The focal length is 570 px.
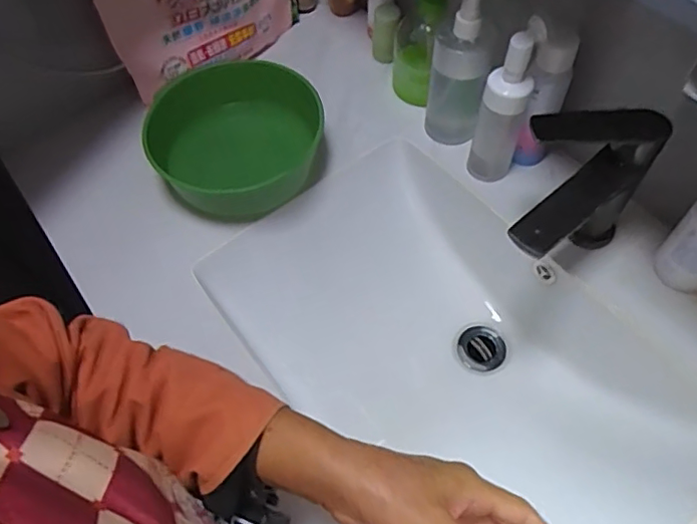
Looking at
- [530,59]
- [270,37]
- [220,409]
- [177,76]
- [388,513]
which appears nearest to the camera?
[388,513]

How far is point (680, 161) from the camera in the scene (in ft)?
1.90

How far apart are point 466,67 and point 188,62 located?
354 mm

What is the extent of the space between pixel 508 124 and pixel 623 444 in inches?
14.02

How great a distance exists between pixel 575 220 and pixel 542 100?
173 millimetres

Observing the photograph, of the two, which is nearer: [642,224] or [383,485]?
[383,485]

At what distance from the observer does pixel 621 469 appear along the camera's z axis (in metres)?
0.60

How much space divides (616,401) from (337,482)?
41.7cm

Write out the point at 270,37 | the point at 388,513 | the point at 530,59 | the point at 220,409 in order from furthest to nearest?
1. the point at 270,37
2. the point at 530,59
3. the point at 220,409
4. the point at 388,513

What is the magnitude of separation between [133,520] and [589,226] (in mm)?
521

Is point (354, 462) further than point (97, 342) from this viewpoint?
No

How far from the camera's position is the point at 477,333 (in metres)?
0.71

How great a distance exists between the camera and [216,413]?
1.119 ft

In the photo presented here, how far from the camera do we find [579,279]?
616 mm

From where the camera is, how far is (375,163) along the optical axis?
0.70 metres

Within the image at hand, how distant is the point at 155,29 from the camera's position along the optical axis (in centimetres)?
66.8

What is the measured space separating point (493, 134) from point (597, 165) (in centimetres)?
13.3

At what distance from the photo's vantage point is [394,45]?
72.7 cm

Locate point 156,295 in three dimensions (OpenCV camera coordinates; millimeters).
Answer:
(-307, 54, 897)

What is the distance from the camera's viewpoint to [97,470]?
25.3 cm

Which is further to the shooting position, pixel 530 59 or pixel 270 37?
pixel 270 37

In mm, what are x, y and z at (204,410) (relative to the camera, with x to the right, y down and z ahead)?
(-88, 90, 343)

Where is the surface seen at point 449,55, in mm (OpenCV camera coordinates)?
(106, -216, 598)
